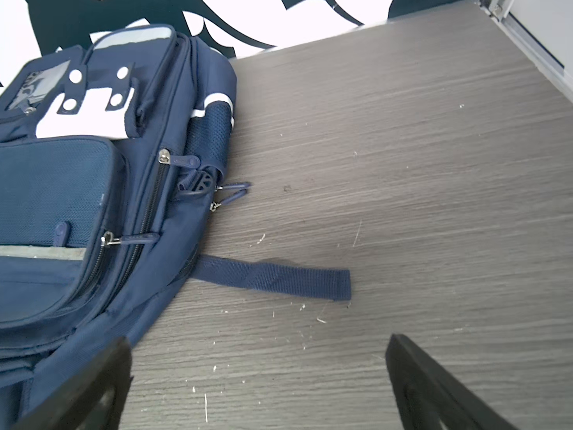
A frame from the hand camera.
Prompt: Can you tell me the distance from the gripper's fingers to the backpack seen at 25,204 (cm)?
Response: About 27.1 centimeters.

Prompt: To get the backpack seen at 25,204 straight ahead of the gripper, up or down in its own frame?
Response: Down.

